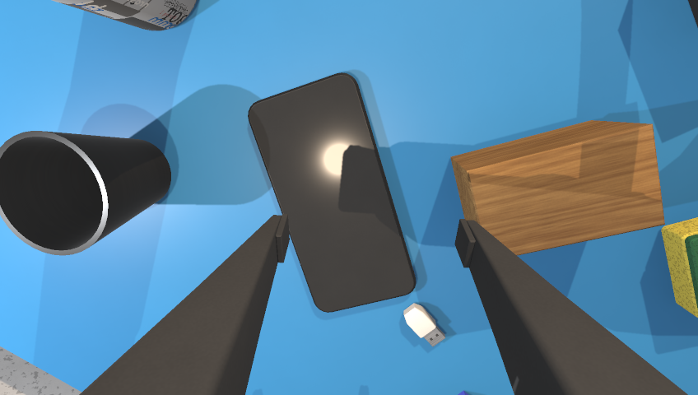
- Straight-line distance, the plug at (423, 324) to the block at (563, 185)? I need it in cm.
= 13.7
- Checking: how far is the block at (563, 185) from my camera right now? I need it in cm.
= 18.9
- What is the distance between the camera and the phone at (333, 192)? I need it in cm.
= 25.7
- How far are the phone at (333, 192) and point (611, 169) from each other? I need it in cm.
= 15.7
